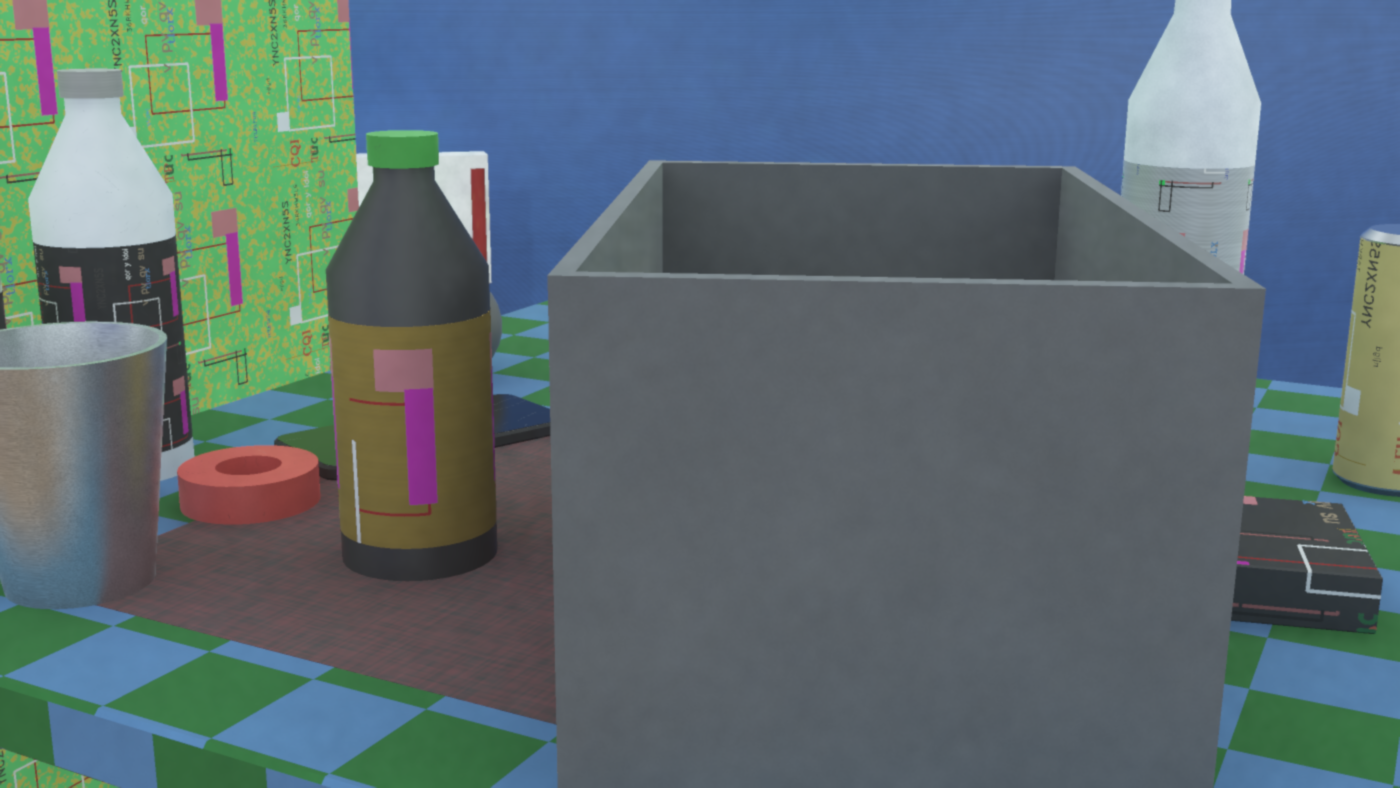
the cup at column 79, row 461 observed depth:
60.2 cm.
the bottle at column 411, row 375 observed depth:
63.0 cm.
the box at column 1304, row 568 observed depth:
60.8 cm.
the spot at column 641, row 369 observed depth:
43.4 cm.
